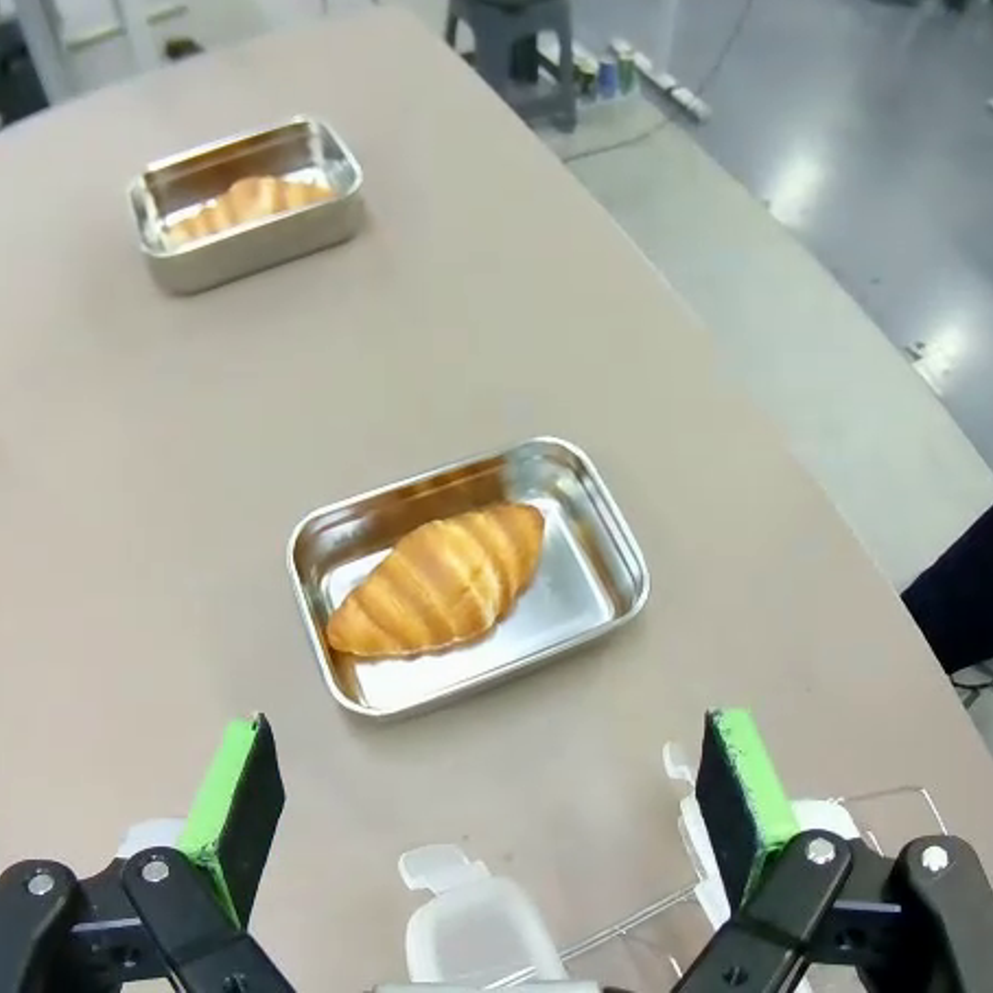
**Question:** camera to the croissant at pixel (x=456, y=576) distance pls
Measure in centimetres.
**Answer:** 43.5 centimetres

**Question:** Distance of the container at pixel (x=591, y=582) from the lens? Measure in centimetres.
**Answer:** 47.9 centimetres

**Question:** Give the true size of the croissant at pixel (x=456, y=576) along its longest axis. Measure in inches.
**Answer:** 5.1 inches

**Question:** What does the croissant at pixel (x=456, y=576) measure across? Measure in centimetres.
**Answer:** 6.8 centimetres

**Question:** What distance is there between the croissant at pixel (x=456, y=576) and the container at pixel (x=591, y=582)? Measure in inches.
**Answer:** 3.8 inches

